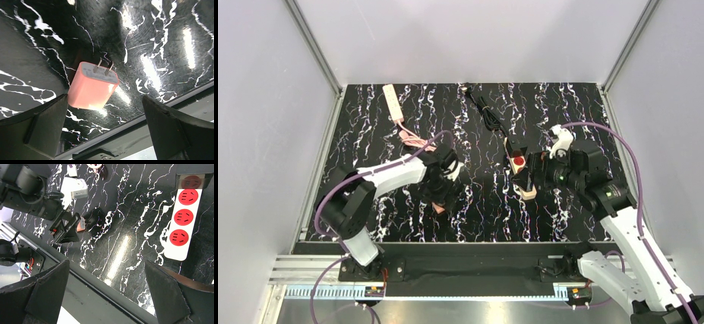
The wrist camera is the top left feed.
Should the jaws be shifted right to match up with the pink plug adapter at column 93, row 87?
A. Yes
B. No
B
